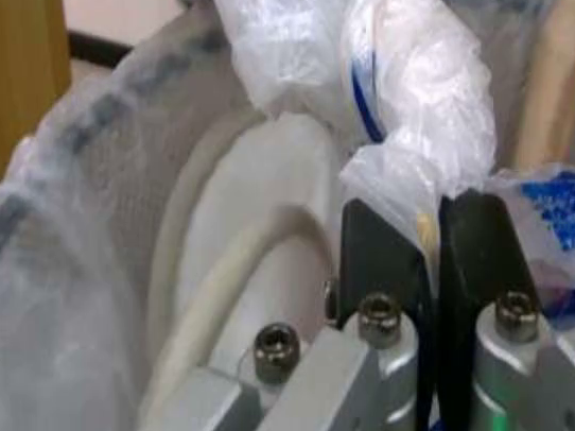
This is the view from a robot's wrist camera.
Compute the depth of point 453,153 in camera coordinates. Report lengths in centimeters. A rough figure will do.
about 12 centimeters
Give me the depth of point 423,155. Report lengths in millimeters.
about 116 millimeters
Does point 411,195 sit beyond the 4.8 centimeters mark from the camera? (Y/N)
Y
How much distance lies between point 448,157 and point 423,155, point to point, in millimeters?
about 6 millimeters
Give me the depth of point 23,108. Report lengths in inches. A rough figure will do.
about 33 inches
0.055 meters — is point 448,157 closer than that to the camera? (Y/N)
N
